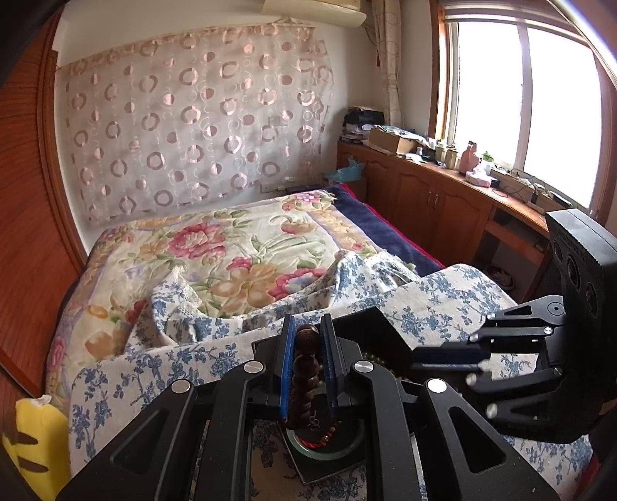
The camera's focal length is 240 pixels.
camera proximity point x=198, y=277 vs point x=363, y=252:
point x=198, y=277
direct distance point x=198, y=277–point x=326, y=194:
92.0 centimetres
estimated depth of point x=326, y=194:
139.2 centimetres
